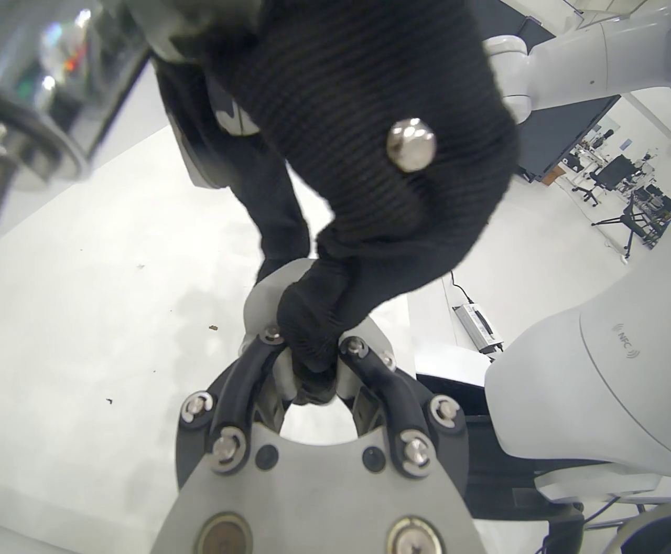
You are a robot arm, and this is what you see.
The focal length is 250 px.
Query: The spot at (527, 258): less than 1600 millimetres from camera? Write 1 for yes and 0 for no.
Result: 0
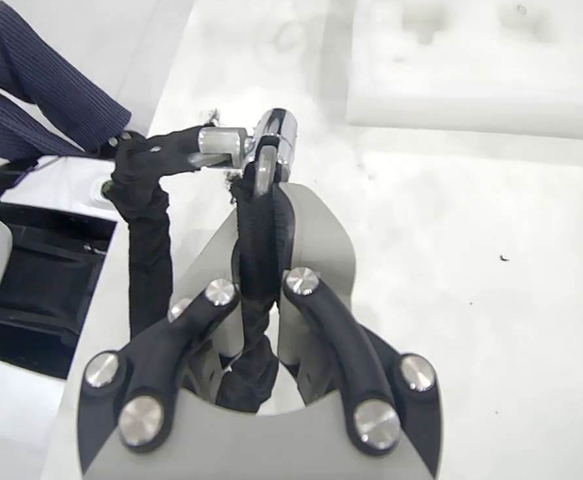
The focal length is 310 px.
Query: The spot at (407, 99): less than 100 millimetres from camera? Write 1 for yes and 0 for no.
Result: 0
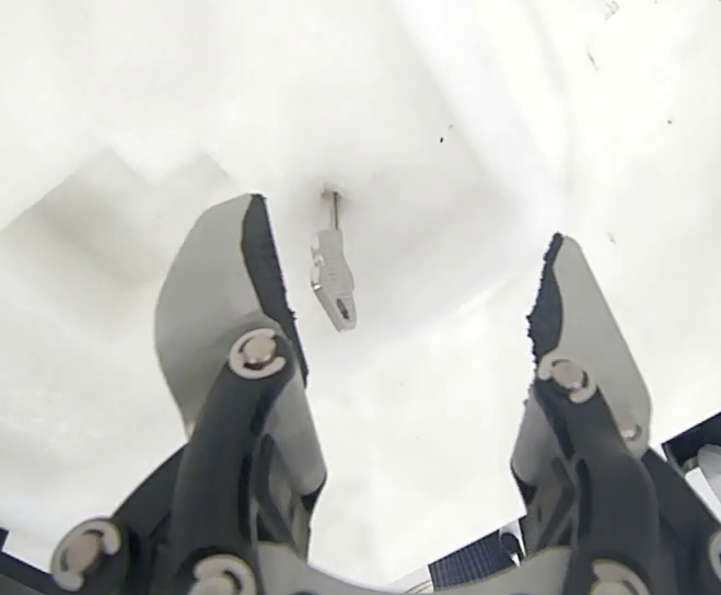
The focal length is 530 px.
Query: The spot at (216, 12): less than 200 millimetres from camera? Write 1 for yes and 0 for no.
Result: 1
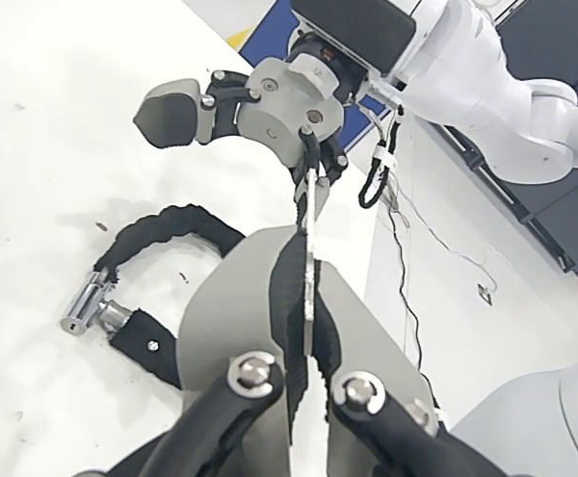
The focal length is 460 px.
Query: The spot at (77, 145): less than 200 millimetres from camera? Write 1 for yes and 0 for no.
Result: 0
